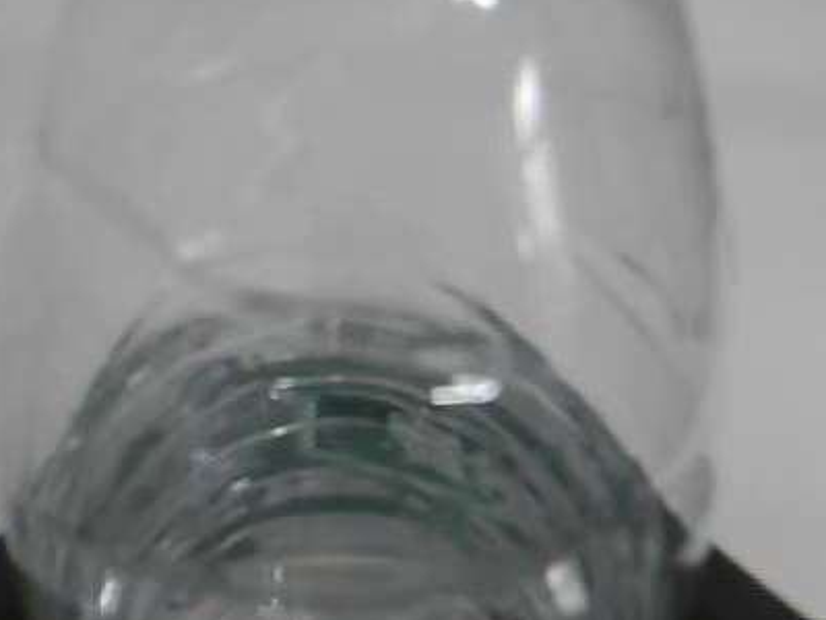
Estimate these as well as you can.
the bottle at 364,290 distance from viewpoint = 28.6 cm
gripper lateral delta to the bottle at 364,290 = Right by 0.9 cm
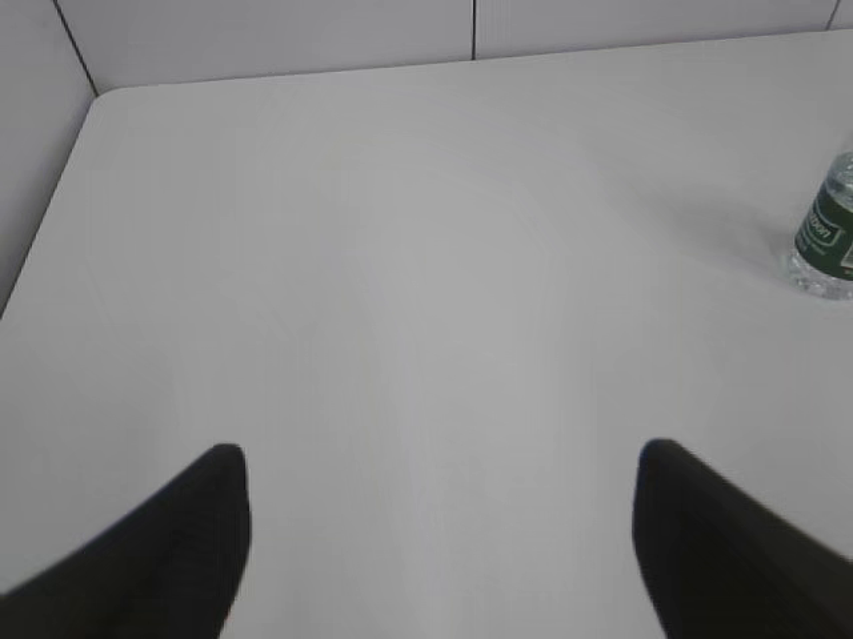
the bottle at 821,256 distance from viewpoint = 43.3 cm
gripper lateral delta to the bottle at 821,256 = Right by 25.4 cm
